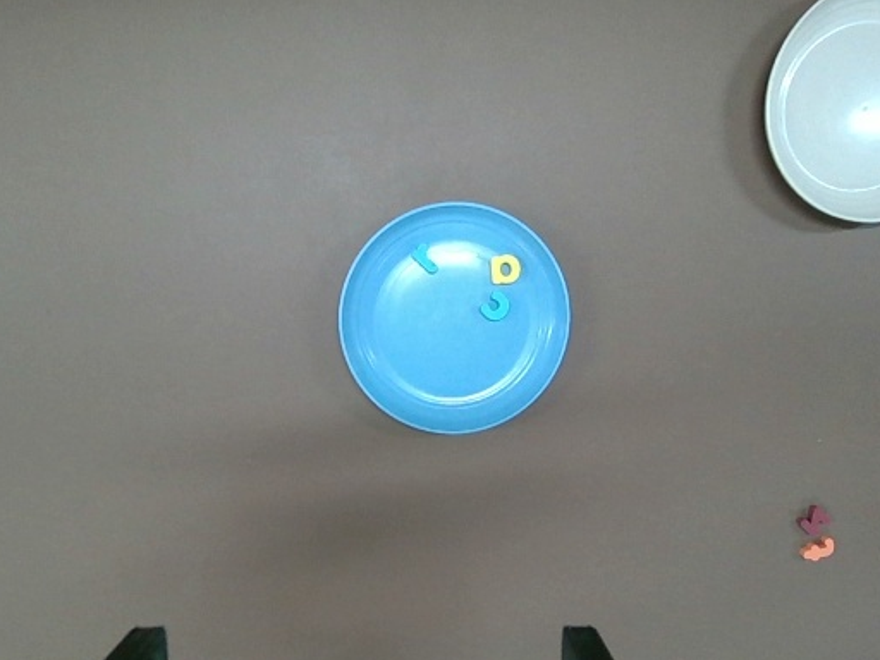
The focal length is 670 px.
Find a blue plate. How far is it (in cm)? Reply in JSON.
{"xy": [439, 356], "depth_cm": 58.9}
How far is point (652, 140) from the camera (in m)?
0.573
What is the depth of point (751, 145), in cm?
57.7
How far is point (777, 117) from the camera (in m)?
0.561
